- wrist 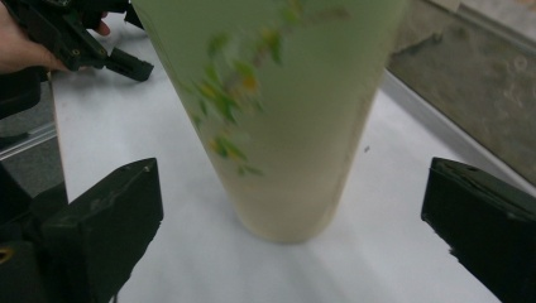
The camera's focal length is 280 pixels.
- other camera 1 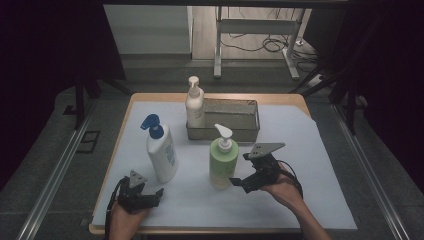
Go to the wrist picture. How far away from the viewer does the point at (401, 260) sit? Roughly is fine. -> 175 mm.
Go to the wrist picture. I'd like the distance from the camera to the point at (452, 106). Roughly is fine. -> 217 mm.
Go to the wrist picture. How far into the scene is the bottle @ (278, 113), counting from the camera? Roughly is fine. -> 84 mm.
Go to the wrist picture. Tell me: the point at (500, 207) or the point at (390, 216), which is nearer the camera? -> The point at (500, 207).
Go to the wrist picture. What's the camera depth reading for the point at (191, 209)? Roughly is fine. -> 208 mm.
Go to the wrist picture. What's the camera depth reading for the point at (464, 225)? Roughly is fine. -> 73 mm.
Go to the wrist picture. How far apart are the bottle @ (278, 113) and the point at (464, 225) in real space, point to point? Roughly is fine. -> 59 mm.
